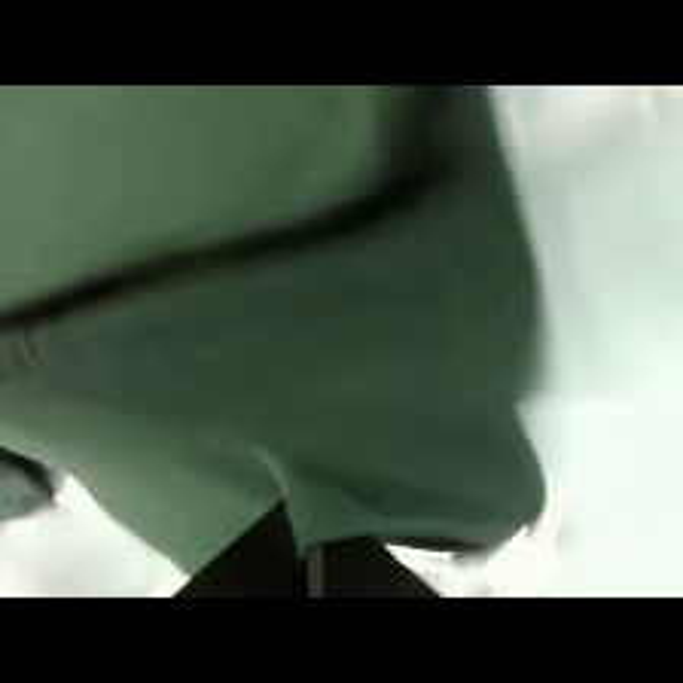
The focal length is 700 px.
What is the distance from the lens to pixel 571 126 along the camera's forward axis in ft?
0.555

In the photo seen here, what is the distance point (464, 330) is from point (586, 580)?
91 millimetres

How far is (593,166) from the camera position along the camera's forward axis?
17.0 cm

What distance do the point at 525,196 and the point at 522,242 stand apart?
12 millimetres

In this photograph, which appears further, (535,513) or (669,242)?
(535,513)

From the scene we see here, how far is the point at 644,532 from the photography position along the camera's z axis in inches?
8.04

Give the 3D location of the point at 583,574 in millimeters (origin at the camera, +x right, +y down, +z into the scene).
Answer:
(93, 63, 227)

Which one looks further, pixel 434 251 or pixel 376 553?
pixel 434 251

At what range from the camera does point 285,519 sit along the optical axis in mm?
174

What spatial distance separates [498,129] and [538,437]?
9.2 cm

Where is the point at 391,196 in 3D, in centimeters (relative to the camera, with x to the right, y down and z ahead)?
(2.8, -5.5, 20.9)

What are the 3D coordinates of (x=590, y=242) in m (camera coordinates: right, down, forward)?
(0.075, -0.035, 0.178)

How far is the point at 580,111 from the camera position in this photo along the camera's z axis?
6.56 inches

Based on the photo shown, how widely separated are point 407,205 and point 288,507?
0.096 m

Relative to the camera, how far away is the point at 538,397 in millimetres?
209

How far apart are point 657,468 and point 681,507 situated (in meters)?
0.013

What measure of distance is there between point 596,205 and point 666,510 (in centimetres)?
8.8

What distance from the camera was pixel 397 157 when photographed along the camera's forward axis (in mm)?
201

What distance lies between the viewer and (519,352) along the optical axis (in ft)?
0.677

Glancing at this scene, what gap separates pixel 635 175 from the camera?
164 mm
